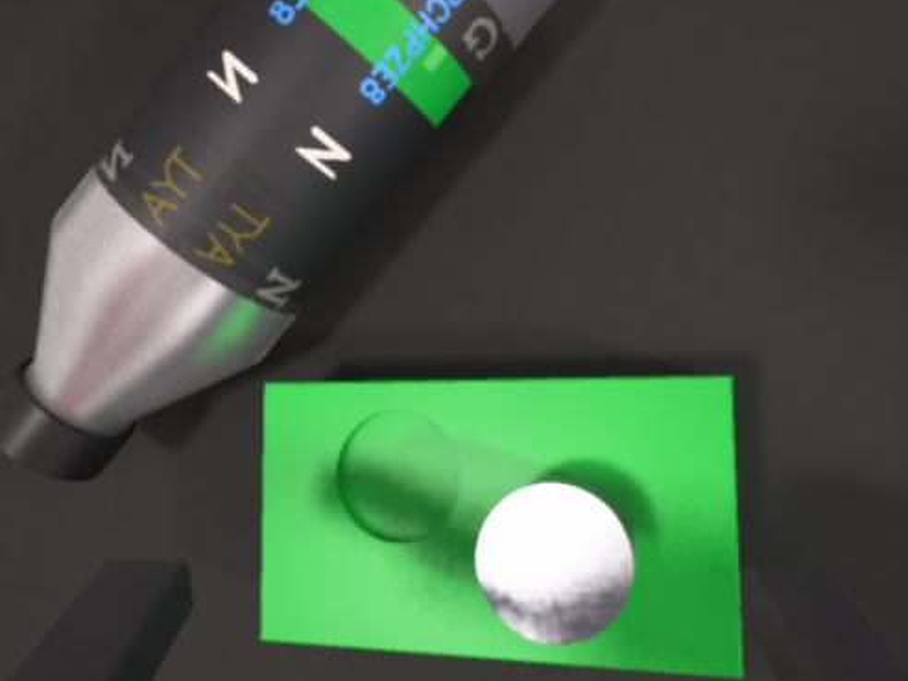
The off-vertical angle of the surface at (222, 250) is 48°.
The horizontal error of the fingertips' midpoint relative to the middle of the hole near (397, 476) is 28 millimeters.
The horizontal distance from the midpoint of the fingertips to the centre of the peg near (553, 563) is 11 millimeters.
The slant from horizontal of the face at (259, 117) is 21°.
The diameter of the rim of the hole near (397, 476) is 28 millimeters.
